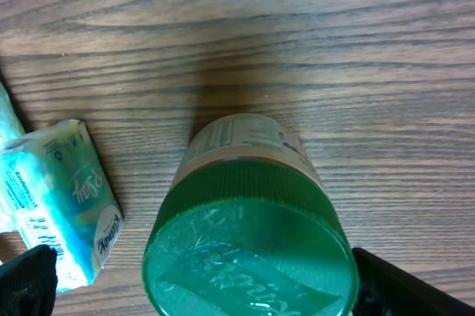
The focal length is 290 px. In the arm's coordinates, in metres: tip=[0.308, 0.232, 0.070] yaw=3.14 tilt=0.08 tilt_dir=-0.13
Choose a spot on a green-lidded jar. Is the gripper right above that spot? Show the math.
Green-lidded jar: pixel (249, 246)
Spot straight below the gripper: (206, 261)
Error right in the picture ≈ 0.013 m
Error up in the picture ≈ 0.014 m
Picture right, in the arm's axes = (cos(yaw), sin(yaw)) = (cos(3.14), sin(3.14)) = (-1.000, 0.002)
Picture up, in the arm's axes = (-sin(yaw), cos(yaw)) = (-0.002, -1.000)
Move = error right × picture right + error up × picture up = 0.013 × (-1.000, 0.002) + 0.014 × (-0.002, -1.000) = (-0.013, -0.014) m
New position = tip + move = (0.308, 0.232) + (-0.013, -0.014) = (0.295, 0.218) m
Distance to move = √((-0.013)² + (-0.014)²) = 0.019 m
Lined up (within 0.02 m)? 0.019 < 0.02, so yes
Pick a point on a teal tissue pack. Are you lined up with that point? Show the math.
Teal tissue pack: pixel (61, 211)
Spot straight below the gripper: (206, 261)
Error right in the picture ≈ -0.070 m
Error up in the picture ≈ -0.006 m (measured parallel to the ground, though from here the point appears above the landing spot)
Picture right, in the arm's axes = (cos(yaw), sin(yaw)) = (cos(3.14), sin(3.14)) = (-1.000, 0.002)
Picture up, in the arm's axes = (-sin(yaw), cos(yaw)) = (-0.002, -1.000)
Move = error right × picture right + error up × picture up = -0.070 × (-1.000, 0.002) + (-0.006) × (-0.002, -1.000) = (0.070, 0.006) m
New position = tip + move = (0.308, 0.232) + (0.070, 0.006) = (0.378, 0.238) m
Distance to move = √(0.070² + 0.006²) = 0.070 m
Lined up (within 0.02 m)? 0.070 ≥ 0.02, so no
